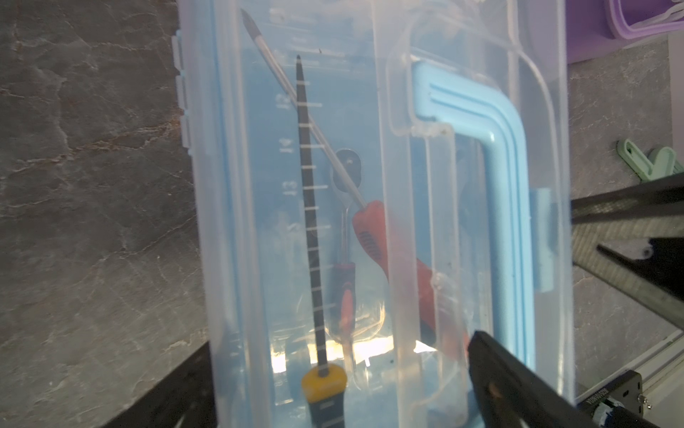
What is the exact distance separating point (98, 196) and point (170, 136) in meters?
0.054

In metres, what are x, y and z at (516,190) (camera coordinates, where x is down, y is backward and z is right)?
(-0.007, -0.086, 0.062)

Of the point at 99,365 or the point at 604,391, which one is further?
the point at 604,391

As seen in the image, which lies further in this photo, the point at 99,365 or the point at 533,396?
the point at 99,365

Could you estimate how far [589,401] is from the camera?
0.318m

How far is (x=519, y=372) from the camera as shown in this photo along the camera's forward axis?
0.234 ft

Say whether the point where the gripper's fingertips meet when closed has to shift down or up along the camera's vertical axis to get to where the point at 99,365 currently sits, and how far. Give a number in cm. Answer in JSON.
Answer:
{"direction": "down", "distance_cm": 4.0}

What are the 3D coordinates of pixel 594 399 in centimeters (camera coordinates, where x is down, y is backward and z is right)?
(23.7, -32.0, 33.6)

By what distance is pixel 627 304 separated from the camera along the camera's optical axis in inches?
13.75

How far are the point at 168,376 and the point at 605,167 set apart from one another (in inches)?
19.44

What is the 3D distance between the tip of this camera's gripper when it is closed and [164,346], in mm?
141

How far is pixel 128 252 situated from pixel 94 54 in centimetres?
11.6

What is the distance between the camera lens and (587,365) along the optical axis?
12.56 inches

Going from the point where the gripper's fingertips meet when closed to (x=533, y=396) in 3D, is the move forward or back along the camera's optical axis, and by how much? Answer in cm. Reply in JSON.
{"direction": "back", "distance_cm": 3.1}

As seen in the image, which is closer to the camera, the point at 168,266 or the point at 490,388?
the point at 490,388

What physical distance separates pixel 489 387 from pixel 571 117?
36.5cm

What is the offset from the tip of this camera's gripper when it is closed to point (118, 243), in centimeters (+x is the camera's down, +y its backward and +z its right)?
(-3.1, -5.7, -14.3)

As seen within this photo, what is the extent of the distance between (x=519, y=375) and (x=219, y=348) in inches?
3.84

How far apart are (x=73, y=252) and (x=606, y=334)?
0.578 meters

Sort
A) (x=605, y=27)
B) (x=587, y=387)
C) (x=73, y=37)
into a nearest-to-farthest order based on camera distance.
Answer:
(x=73, y=37) → (x=605, y=27) → (x=587, y=387)

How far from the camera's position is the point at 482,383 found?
85mm

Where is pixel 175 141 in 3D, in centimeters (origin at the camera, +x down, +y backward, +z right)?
(-4.4, -16.1, -11.3)

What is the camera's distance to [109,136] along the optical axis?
150 mm

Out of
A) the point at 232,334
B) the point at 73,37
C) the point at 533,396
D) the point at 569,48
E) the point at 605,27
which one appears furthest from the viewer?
the point at 569,48

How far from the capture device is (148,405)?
0.200ft

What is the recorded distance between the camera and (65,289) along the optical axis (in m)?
0.144

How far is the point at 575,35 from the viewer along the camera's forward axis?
0.238m
